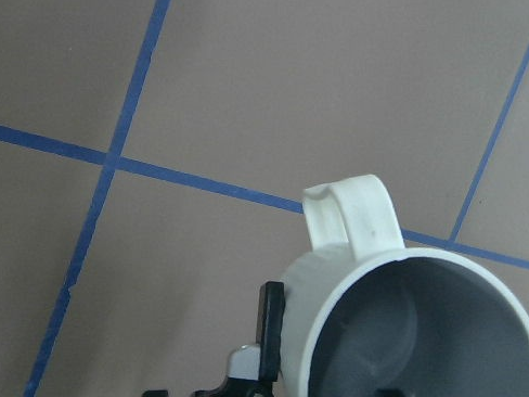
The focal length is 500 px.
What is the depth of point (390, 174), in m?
0.494
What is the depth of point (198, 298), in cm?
43.0
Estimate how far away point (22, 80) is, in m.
0.330
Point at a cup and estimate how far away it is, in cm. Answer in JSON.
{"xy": [386, 318], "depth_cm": 24.1}
